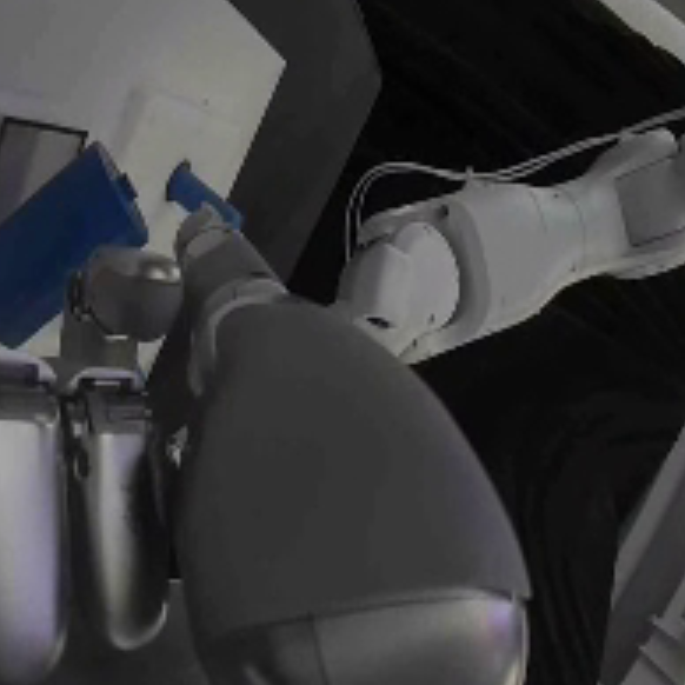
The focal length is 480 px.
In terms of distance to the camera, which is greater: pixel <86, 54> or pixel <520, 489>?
pixel <520, 489>
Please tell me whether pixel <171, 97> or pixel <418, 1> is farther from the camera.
pixel <418, 1>
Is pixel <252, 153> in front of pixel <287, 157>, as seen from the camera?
Yes.
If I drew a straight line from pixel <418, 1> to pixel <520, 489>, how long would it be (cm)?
110.0
